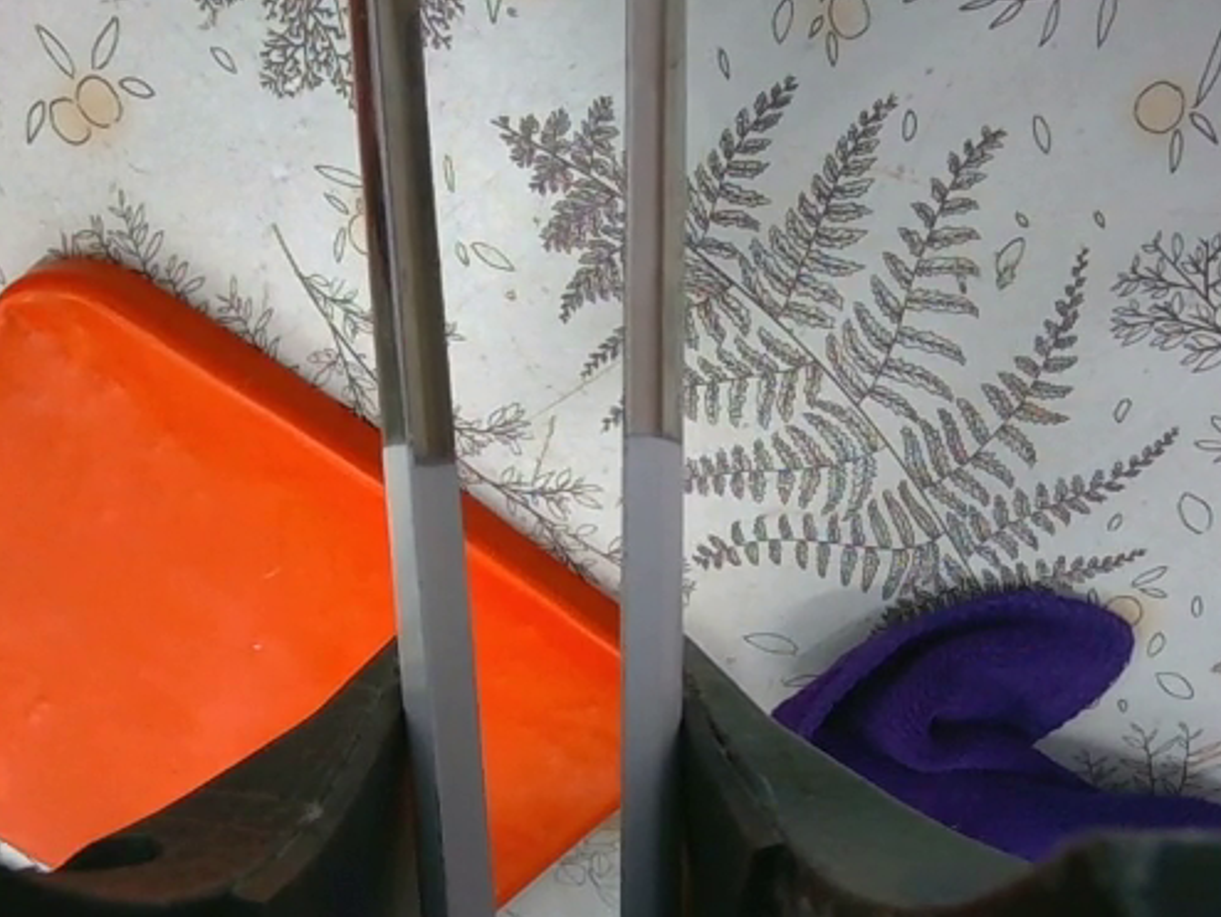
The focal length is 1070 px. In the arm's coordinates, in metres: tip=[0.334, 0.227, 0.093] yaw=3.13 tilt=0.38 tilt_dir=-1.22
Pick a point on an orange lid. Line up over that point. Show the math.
Orange lid: at (129, 606)
Spot straight below the gripper: (609, 400)
Gap right in the picture ≈ -0.119 m
Gap up in the picture ≈ -0.059 m
Picture right, in the arm's axes = (cos(yaw), sin(yaw)) = (cos(3.13), sin(3.13)) = (-1.000, 0.012)
Picture up, in the arm's axes = (-sin(yaw), cos(yaw)) = (-0.012, -1.000)
Move = gap right × picture right + gap up × picture up = -0.119 × (-1.000, 0.012) + (-0.059) × (-0.012, -1.000) = (0.120, 0.058) m
Target = tip + move = (0.334, 0.227) + (0.120, 0.058) = (0.454, 0.285) m
Length of the move = √(0.120² + 0.058²) = 0.133 m
Lined up before the move (within 0.02 m)? 0.133 ≥ 0.02, so no
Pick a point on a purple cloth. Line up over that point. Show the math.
Purple cloth: at (930, 710)
Spot straight below the gripper: (609, 400)
Gap right in the picture ≈ 0.072 m
Gap up in the picture ≈ -0.060 m
Picture right, in the arm's axes = (cos(yaw), sin(yaw)) = (cos(3.13), sin(3.13)) = (-1.000, 0.012)
Picture up, in the arm's axes = (-sin(yaw), cos(yaw)) = (-0.012, -1.000)
Move = gap right × picture right + gap up × picture up = 0.072 × (-1.000, 0.012) + (-0.060) × (-0.012, -1.000) = (-0.071, 0.061) m
Target = tip + move = (0.334, 0.227) + (-0.071, 0.061) = (0.263, 0.288) m
Length of the move = √((-0.071)² + 0.061²) = 0.094 m
Lined up before the move (within 0.02 m)? 0.094 ≥ 0.02, so no
